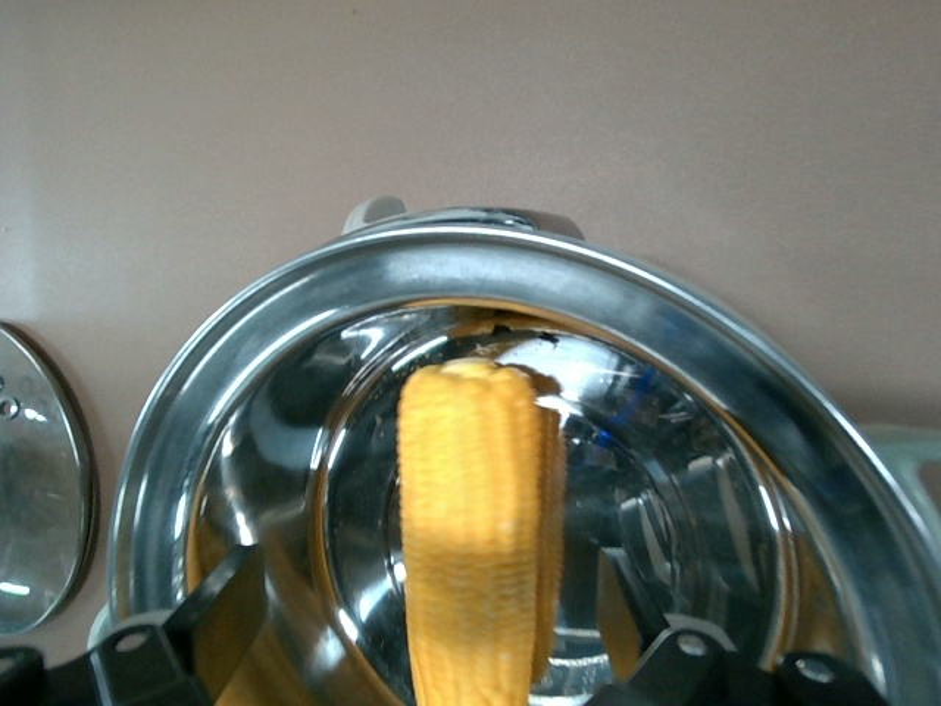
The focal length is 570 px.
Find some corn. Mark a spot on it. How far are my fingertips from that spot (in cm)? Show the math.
Where the fingertips would meet: pixel (436, 562), depth ~ 16.4 cm
Corn: pixel (443, 634), depth ~ 17.7 cm
Ahead = object depth - fingertip depth = 17.7 - 16.4 = 1.3 cm
Right of the fingertips ~ 0.1 cm
Down from the fingertips ~ 2.8 cm
Total distance = sqrt(ahead**2 + right**2 + down**2) = sqrt(1.3**2 + 0.1**2 + 2.8**2) = 3.1 cm
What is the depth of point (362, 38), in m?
0.296
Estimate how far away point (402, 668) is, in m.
0.224
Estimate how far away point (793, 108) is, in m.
0.229
